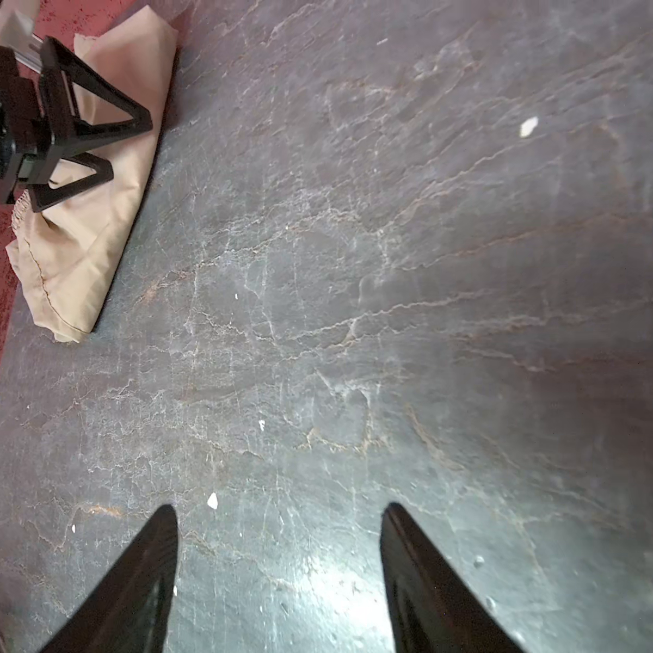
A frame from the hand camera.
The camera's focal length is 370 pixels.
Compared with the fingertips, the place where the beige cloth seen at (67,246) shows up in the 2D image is higher.
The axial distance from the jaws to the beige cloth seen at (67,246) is 0.314 m.
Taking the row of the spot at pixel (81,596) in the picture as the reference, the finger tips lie above it.
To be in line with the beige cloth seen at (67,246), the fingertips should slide 0.211 m to the left.
